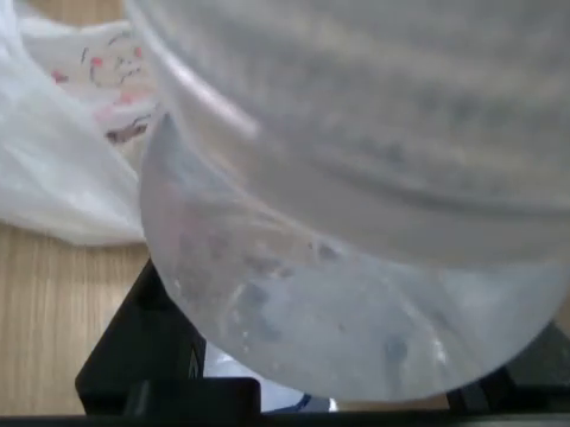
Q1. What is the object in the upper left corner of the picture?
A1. A white plastic bag

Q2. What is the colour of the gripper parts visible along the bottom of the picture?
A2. Black

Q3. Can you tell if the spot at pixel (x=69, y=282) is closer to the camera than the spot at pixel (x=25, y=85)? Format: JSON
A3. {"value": false}

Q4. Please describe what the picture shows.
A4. The picture shows a close view of a transparent container with a silver-coloured lid in front of black gripper parts, with a white plastic bag lying on a wood-grained surface to the left.

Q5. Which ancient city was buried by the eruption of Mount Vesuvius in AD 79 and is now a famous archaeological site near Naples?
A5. Pompeii

